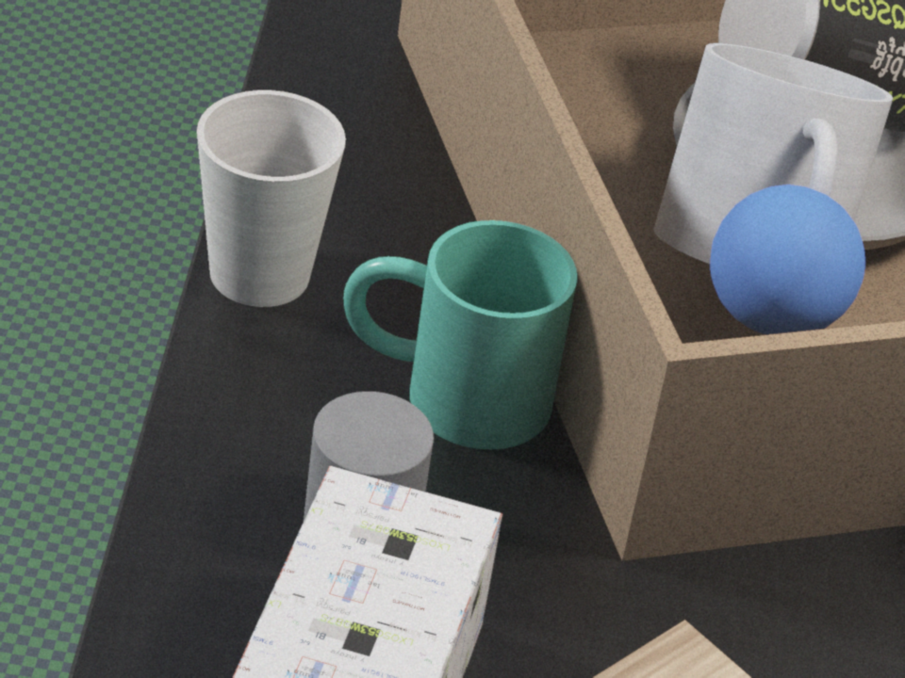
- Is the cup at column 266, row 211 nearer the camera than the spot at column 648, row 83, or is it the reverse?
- Closer: the cup at column 266, row 211
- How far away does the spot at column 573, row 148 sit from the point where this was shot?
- Depth: 114.2 centimeters.
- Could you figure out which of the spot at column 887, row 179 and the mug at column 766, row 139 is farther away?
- I think the spot at column 887, row 179.
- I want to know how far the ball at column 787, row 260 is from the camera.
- The depth is 107.0 centimeters.
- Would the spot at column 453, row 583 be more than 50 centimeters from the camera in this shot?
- Yep.
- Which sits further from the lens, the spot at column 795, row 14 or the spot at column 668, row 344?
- The more distant is the spot at column 795, row 14.
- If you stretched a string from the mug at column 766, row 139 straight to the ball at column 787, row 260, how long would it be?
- They're about 10.2 centimeters apart.
